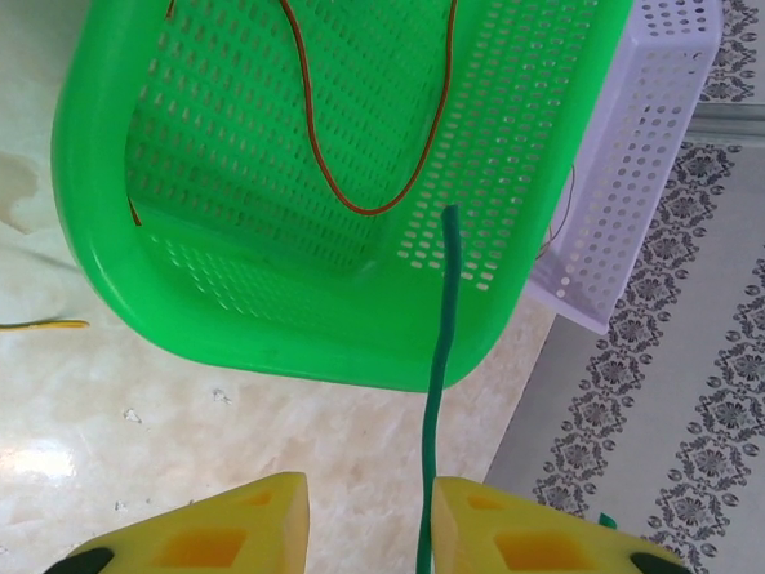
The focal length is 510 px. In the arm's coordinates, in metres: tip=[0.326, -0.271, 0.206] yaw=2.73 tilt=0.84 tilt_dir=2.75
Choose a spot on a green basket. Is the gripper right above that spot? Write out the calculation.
Green basket: at (285, 342)
Spot straight below the gripper: (134, 335)
Error right in the picture ≈ 0.053 m
Error up in the picture ≈ -0.022 m
Picture right, in the arm's axes = (cos(yaw), sin(yaw)) = (cos(2.73), sin(2.73)) = (-0.916, 0.400)
Picture up, in the arm's axes = (-sin(yaw), cos(yaw)) = (-0.400, -0.916)
Move = error right × picture right + error up × picture up = 0.053 × (-0.916, 0.400) + (-0.022) × (-0.400, -0.916) = (-0.040, 0.041) m
Goal = tip + move = (0.326, -0.271) + (-0.040, 0.041) = (0.286, -0.230) m
Length of the move = √((-0.040)² + 0.041²) = 0.057 m
Lined up (within 0.02 m)? 0.057 ≥ 0.02, so no
